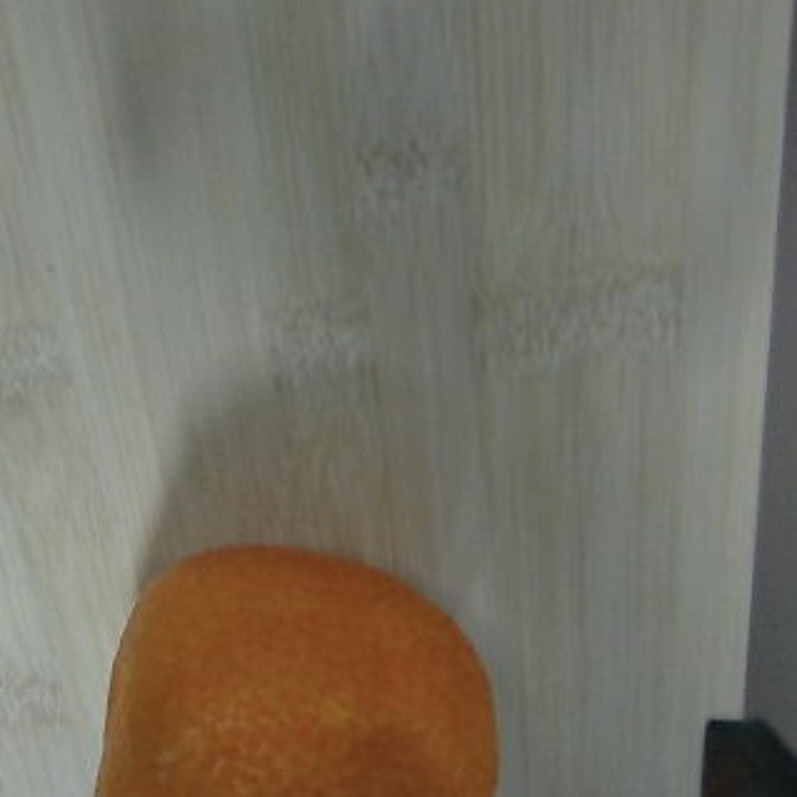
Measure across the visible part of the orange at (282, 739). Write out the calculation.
Actual size ~ 7.0 cm
Edge pixels: (106, 739), (495, 739)
Size in the image = 495 - 106 = 389 px
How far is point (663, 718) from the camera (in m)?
0.262
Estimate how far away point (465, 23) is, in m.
0.187
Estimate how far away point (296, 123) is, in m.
0.195
